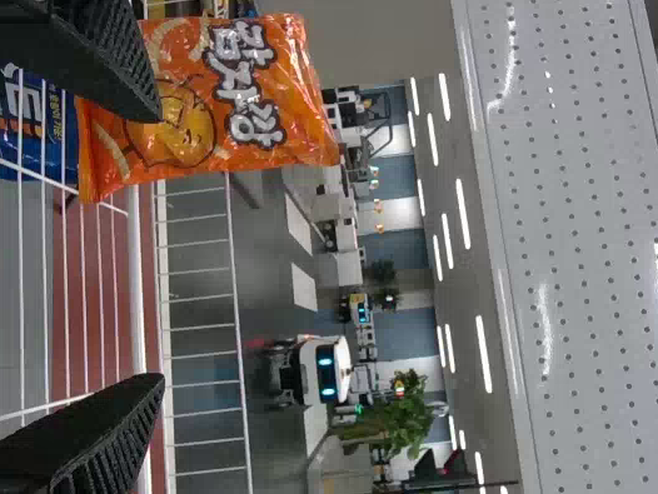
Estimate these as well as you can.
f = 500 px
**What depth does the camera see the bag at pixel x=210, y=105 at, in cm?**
approx. 43.4 cm

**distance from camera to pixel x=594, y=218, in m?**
approx. 0.436 m

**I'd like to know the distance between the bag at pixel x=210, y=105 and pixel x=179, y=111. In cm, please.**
approx. 2.7 cm

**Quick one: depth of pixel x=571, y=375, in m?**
approx. 0.416 m

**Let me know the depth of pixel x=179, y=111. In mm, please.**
approx. 425 mm

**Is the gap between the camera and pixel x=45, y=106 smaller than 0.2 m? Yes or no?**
no

